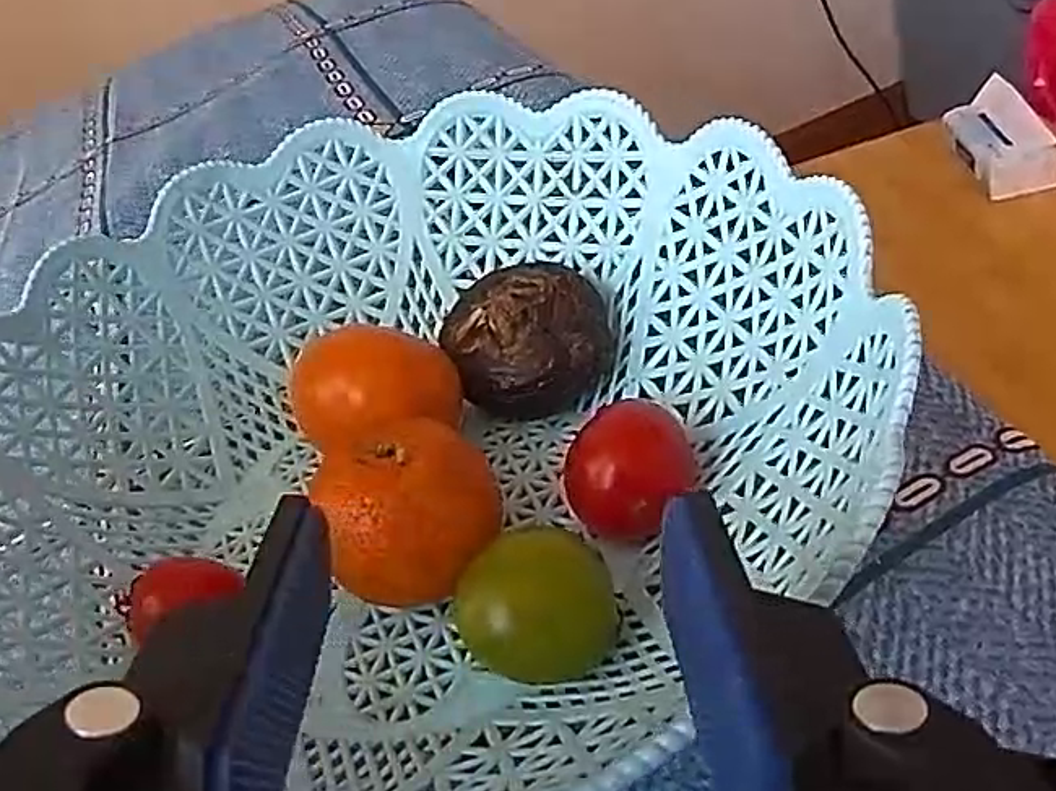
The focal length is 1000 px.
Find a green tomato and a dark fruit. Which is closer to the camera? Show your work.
Green tomato: at (535, 611), depth: about 16.4 cm
Dark fruit: at (525, 332), depth: about 22.9 cm
Comparison: 16.4 < 22.9
Answer: green tomato
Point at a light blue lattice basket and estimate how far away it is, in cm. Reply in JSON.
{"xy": [111, 436], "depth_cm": 23.7}
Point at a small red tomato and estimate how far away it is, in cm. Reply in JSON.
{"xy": [634, 457], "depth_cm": 19.1}
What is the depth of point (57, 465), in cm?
22.3
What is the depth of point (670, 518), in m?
0.12
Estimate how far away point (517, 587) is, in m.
0.17
